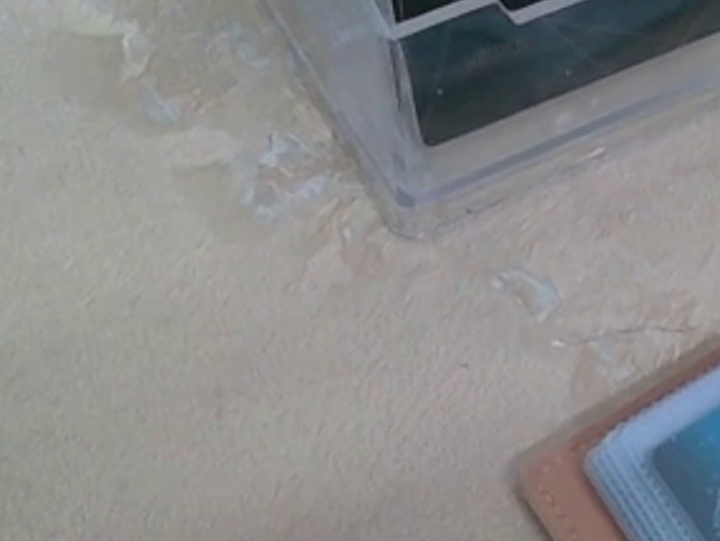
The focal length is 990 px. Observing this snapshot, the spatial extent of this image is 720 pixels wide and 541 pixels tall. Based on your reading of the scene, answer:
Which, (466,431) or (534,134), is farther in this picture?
(534,134)

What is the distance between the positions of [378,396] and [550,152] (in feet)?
0.219

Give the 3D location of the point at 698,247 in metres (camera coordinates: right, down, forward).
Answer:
(0.076, -0.006, 0.215)

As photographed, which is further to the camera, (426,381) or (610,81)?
(610,81)

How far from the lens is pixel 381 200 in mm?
215

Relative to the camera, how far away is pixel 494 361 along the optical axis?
0.203m

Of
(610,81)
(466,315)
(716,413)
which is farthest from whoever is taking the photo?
(610,81)

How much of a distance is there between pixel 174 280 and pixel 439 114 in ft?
0.210

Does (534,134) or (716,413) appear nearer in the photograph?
(716,413)

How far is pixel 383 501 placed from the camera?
189 millimetres

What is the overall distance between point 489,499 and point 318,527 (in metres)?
0.034

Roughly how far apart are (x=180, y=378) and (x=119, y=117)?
6.2 cm

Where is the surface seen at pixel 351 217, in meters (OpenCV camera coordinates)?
(-0.001, -0.011, 0.217)

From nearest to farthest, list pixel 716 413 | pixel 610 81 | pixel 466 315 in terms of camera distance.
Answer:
pixel 716 413 → pixel 466 315 → pixel 610 81

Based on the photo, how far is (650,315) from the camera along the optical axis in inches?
8.18

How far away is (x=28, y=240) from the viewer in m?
0.213

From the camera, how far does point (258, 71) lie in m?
0.233

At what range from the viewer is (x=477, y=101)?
20.9 centimetres

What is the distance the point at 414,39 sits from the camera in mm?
185

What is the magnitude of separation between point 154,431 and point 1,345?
35 mm

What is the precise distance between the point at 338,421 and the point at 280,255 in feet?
0.127

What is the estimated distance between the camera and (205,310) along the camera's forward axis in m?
0.207

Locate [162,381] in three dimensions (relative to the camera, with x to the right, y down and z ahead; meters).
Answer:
(-0.038, 0.022, 0.200)
